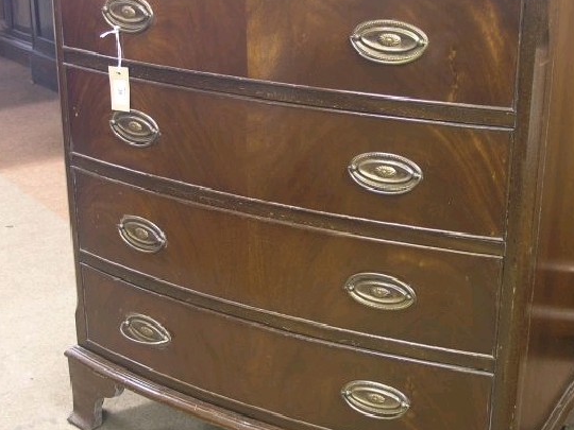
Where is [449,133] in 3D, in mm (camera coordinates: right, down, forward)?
(214, -108, 1291)

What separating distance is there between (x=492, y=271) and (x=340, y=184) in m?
0.24

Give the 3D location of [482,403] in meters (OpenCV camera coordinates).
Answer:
(0.28, 0.27, 1.41)

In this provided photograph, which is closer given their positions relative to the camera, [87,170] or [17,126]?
[87,170]

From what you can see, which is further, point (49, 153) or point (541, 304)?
point (49, 153)

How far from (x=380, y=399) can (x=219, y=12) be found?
620mm

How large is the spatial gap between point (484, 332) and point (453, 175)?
0.23 m

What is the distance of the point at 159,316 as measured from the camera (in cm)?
168

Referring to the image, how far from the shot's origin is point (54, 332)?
2.24 metres

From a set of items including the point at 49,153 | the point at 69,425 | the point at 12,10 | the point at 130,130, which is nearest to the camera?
the point at 130,130

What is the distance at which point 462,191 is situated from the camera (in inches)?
51.6

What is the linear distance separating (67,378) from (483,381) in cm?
99

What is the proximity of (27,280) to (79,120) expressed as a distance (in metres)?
0.94

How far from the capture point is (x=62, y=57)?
1.65 m

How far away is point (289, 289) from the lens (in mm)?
1500

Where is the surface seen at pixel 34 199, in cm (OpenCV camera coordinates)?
(-77, -5, 305)

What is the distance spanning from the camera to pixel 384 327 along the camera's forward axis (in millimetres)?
1439

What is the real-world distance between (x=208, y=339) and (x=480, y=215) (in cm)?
54

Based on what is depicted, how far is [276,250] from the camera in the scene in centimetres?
149

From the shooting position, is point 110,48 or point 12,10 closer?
point 110,48

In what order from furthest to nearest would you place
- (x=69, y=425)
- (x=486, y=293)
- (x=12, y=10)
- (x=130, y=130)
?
1. (x=12, y=10)
2. (x=69, y=425)
3. (x=130, y=130)
4. (x=486, y=293)

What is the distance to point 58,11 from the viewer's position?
63.9 inches

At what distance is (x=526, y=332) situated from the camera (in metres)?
1.37
